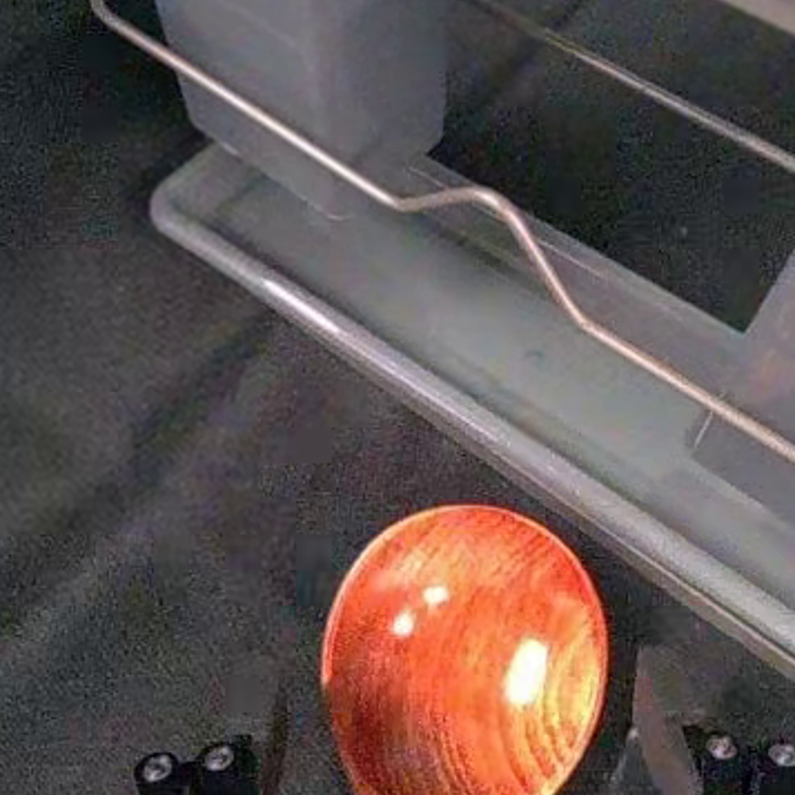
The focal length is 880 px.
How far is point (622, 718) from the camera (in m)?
0.205
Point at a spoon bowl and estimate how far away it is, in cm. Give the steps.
Position in the image: (464, 658)
Opposite edges: (323, 706), (609, 660)
Size in pixels = √((609 - 323)² + (706 - 660)²) = 290 px
Actual size ≈ 6.1 cm
Depth = focal length × actual size / size in pixels = 880 × 6.1 / 290 = 18.5 cm
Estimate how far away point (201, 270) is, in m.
0.263
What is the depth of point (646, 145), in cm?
29.3
